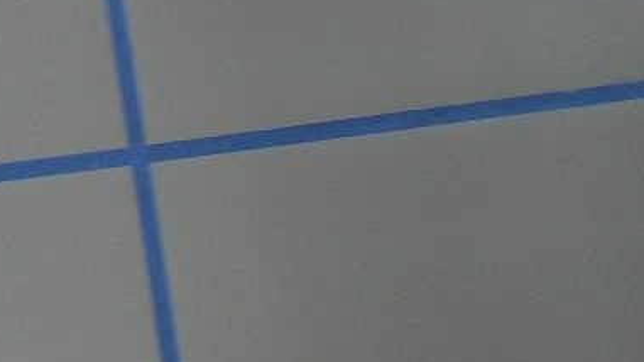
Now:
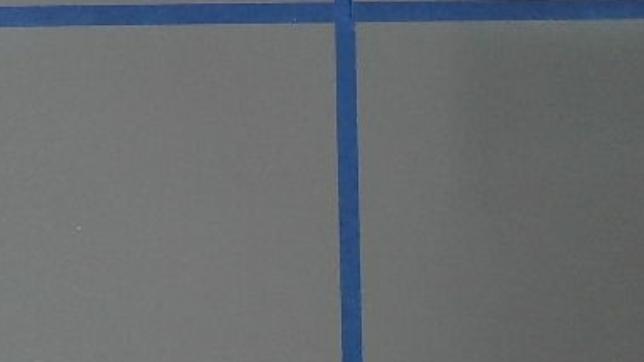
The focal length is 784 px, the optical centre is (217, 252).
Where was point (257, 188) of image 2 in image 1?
[79, 323]
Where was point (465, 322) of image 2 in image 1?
out of view
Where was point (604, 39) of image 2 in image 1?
[375, 150]
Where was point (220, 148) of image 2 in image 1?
[41, 290]
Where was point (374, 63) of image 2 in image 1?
[172, 197]
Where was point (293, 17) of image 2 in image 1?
[94, 165]
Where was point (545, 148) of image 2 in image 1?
[334, 253]
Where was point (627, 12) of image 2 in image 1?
[393, 123]
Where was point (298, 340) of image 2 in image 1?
out of view
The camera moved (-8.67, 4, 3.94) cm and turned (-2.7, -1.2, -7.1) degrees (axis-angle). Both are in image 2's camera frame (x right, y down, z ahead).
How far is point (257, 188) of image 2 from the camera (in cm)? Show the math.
Match in image 1: (79, 323)
Lens distortion: small
Corrected for the turn = (79, 323) rotated by (2.7, 1.2, 7.1) degrees = (91, 269)
Shift in x = 91 - 257 = -166 px
Pixels from centre = 91 - 217 = -126 px
Depth = (focal length * move right - pixels from centre * move ahead) / shift = (784 * (-8.67) - (-126) * 3.94) / (-166) = (-6797.28 - (-496.44)) / (-166) = -6300.84 / (-166) = 38.0 cm
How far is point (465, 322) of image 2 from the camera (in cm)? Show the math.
Match in image 1: out of view, so can't triangulate
Depth ~ 38.2 cm
